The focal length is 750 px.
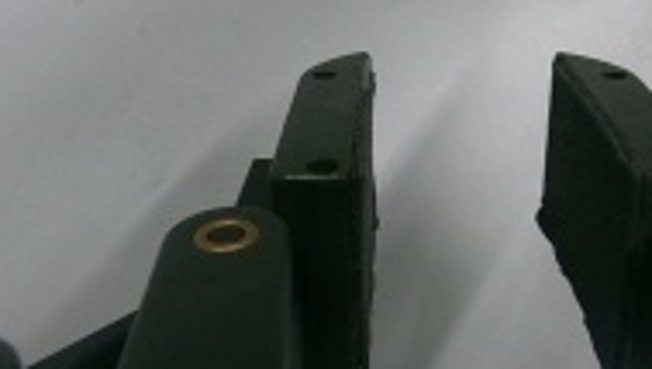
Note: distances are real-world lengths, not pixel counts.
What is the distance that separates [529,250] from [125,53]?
7.5 centimetres

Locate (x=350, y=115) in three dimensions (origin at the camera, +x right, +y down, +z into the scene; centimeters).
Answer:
(0.3, -0.8, 9.0)

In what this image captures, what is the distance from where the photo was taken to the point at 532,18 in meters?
0.141

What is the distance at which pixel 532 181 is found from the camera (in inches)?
5.03

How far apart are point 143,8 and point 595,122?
0.081 meters

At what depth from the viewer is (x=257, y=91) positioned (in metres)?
0.128

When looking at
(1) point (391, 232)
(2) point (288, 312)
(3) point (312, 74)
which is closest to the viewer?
(2) point (288, 312)

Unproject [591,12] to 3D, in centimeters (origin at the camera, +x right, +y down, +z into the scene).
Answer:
(5.3, -3.4, 14.3)

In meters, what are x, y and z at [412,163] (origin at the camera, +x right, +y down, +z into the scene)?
(0.015, -0.004, 0.126)

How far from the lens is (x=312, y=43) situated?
0.437ft

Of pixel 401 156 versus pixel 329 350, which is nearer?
pixel 329 350

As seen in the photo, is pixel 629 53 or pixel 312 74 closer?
pixel 312 74

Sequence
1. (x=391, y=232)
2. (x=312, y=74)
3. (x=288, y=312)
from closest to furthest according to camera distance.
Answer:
1. (x=288, y=312)
2. (x=312, y=74)
3. (x=391, y=232)

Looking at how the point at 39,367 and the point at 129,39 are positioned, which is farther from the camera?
the point at 129,39

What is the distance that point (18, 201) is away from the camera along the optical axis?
0.117 m

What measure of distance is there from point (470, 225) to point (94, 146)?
0.201 ft

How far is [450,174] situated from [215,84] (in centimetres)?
4.2

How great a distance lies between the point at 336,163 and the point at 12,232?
58 mm

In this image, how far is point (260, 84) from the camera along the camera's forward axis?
129 millimetres

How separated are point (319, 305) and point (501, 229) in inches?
2.01

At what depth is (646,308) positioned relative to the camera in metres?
0.078

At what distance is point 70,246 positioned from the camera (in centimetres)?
11.5

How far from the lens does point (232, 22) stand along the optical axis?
133 mm
